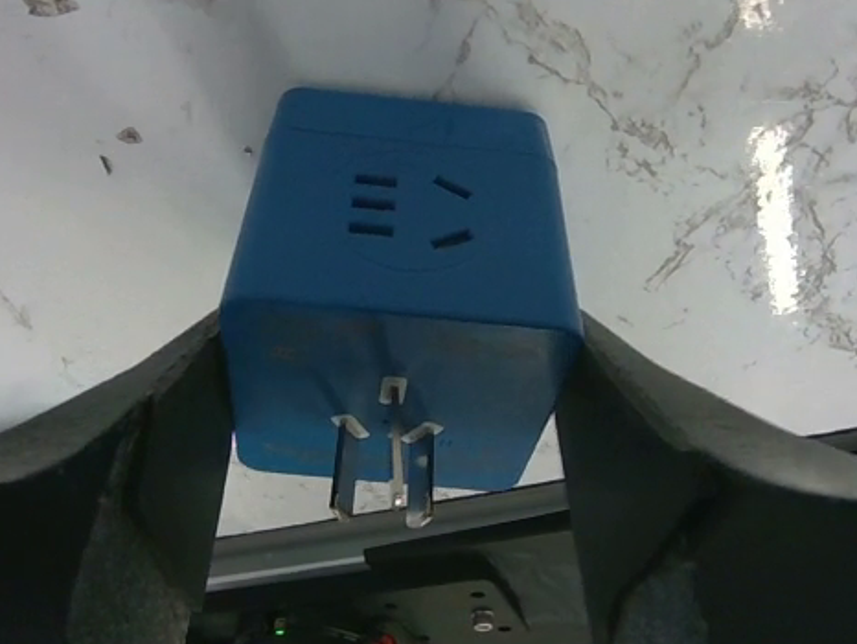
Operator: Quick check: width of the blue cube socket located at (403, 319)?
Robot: About 57 millimetres.
